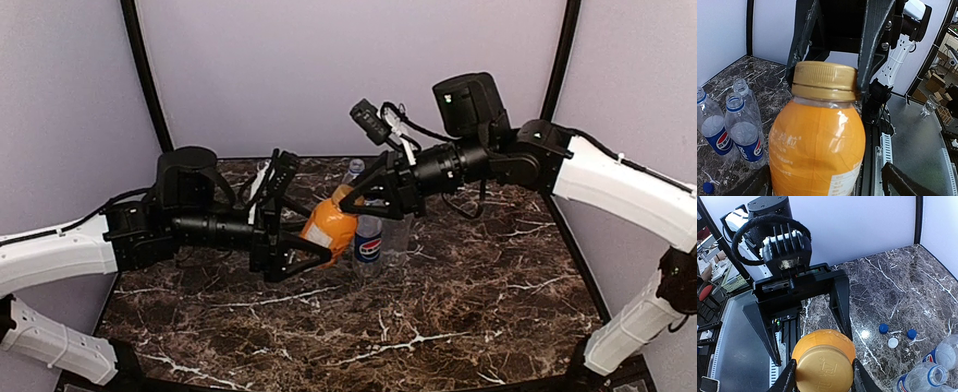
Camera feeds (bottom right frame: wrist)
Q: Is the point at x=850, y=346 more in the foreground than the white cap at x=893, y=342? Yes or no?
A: yes
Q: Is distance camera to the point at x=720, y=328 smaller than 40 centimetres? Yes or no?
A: no
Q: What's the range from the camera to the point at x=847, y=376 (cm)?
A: Roughly 7.8 centimetres from the viewpoint.
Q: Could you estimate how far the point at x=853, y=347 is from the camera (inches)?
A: Looks like 4.8 inches.
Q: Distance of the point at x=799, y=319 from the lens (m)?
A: Its depth is about 0.532 metres.
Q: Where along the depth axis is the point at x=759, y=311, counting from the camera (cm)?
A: Close to 14.3 centimetres.
